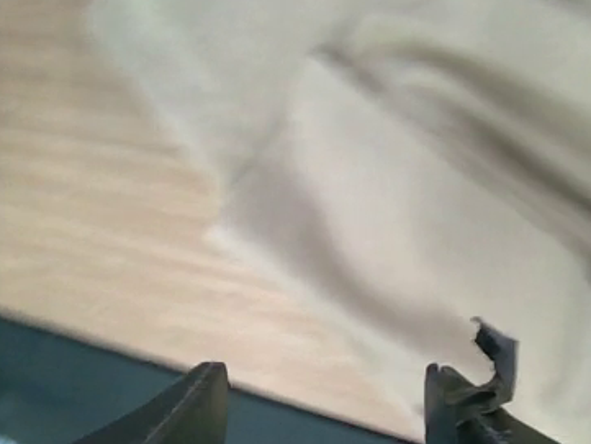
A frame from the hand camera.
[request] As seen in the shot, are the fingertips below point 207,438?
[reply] No.
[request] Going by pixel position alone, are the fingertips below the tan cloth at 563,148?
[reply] Yes.
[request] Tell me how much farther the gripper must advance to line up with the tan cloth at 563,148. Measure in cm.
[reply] 10.9 centimeters.
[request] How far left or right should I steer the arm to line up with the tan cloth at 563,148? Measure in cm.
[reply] Right 8.5 centimeters.
